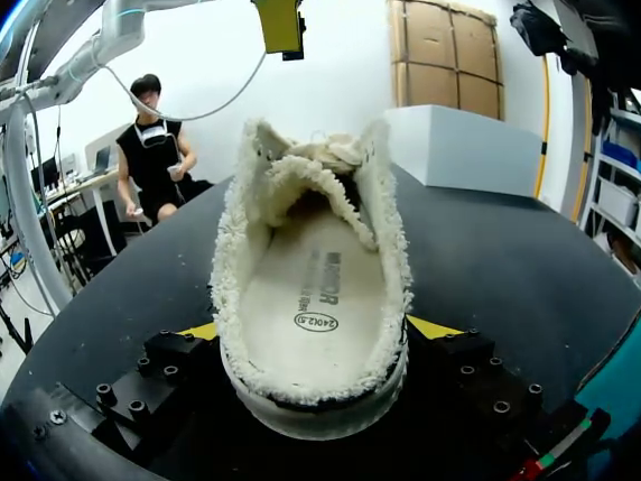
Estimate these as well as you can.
What's the camera depth reading for the spot at [205, 137] in m?
About 1.496 meters.
What's the distance from my viewpoint to the shoe at pixel [310, 409] in m?
About 0.055 meters.
What distance is the spot at [393, 135] from the camera at in m?
About 0.547 meters.
The spot at [414, 215] is how far from the camera in m?
About 0.260 meters.
Identify the one closer to the camera: the spot at [191, 136] or the spot at [219, 71].
The spot at [219, 71].
is the spot at [439, 186] behind the spot at [390, 73] depth-wise
Reply YES or NO.
NO.
